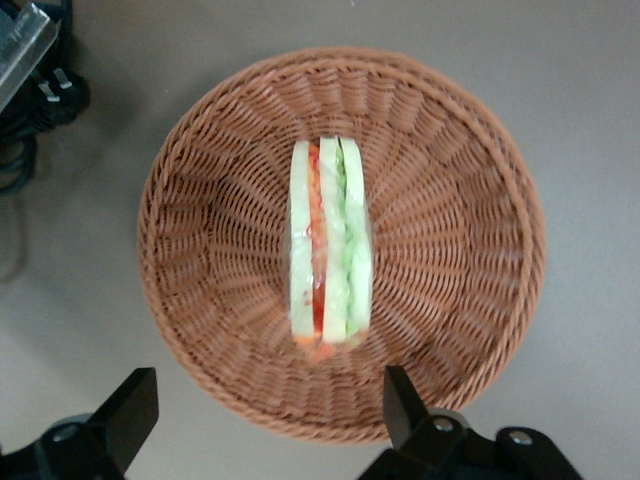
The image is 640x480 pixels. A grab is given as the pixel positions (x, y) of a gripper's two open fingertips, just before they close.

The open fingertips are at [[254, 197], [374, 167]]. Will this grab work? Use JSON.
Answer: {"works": false, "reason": "slips"}

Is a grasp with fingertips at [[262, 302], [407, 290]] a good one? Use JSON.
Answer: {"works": true}

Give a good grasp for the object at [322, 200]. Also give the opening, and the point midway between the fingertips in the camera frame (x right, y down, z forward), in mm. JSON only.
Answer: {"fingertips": [[263, 305], [405, 278]], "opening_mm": 87, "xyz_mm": [6, 28, 232]}

